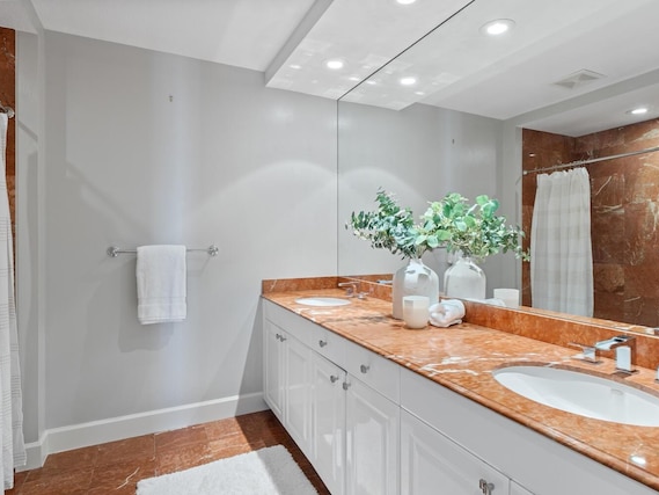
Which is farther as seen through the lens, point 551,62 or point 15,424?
point 15,424

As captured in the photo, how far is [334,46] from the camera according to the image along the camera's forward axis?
216cm

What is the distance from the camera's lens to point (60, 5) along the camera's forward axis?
2032 mm

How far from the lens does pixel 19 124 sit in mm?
2107

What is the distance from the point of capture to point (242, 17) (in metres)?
2.12

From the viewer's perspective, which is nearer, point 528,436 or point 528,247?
point 528,436

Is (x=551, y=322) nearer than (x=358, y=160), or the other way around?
(x=551, y=322)

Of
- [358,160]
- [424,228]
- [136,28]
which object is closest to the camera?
[424,228]

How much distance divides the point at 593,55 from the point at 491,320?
3.48 feet

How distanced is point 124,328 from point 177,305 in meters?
0.35

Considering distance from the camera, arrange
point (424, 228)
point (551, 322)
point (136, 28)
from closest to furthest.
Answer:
point (551, 322)
point (424, 228)
point (136, 28)

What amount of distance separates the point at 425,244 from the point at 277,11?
1.42m

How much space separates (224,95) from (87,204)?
3.61ft

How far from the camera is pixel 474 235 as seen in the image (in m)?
1.82

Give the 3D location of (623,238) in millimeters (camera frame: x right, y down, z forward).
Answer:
(934, -29, 1221)

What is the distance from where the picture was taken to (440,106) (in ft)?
6.88

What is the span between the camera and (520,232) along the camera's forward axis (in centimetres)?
162

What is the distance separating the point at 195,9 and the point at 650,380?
246cm

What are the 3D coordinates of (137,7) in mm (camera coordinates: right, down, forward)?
(-989, -1234, 2044)

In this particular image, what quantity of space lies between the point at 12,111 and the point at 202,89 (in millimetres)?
1034

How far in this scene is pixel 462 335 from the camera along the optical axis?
1.56 m

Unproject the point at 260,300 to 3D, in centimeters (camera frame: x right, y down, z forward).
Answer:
(-49, 38, 279)

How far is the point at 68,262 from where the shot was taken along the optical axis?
7.62 ft
